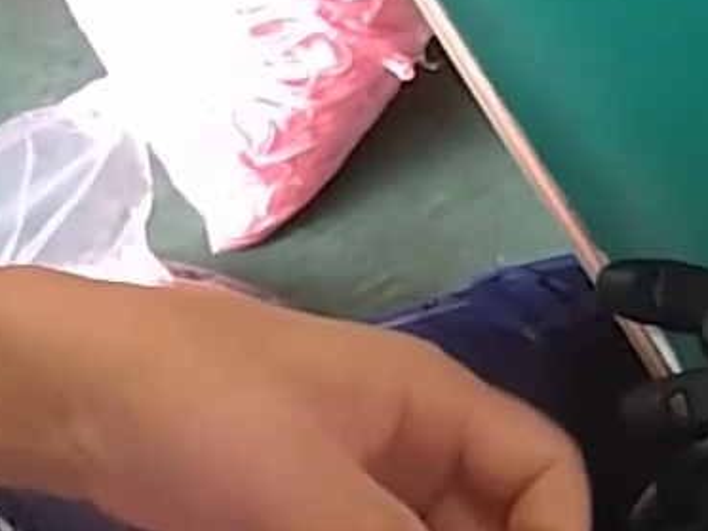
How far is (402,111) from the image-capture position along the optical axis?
1084 millimetres

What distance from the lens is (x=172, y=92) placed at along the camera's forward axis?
100.8cm

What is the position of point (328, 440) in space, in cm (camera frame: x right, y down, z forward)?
(-0.5, 3.5, 23.1)

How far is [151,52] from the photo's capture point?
987mm

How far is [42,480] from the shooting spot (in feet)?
0.88

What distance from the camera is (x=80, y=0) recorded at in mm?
982

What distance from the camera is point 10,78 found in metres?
1.22

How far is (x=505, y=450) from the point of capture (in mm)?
244

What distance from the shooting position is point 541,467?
244 millimetres

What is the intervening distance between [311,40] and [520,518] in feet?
2.51

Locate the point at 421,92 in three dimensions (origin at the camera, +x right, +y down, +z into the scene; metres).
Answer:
(0.065, -0.167, 1.073)

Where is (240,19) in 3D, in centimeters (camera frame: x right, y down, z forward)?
(-9.5, -20.8, 94.7)

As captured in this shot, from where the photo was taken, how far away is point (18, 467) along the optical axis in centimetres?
26.8

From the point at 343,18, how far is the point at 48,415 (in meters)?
0.73
